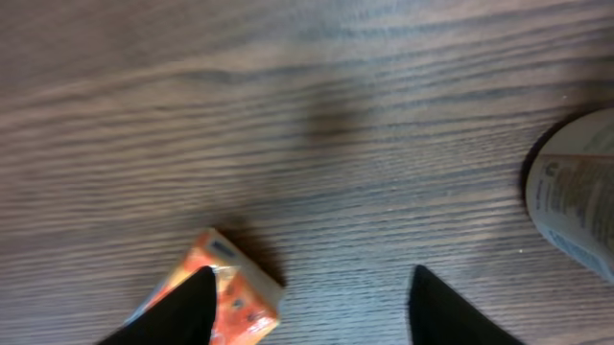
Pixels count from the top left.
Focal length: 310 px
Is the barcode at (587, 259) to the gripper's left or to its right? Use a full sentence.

With the gripper as reference, the barcode at (587, 259) sits to the right.

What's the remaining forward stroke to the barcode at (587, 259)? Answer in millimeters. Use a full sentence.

The forward distance from the fingertips along the gripper's pointing direction to the barcode at (587, 259) is 15 millimeters.

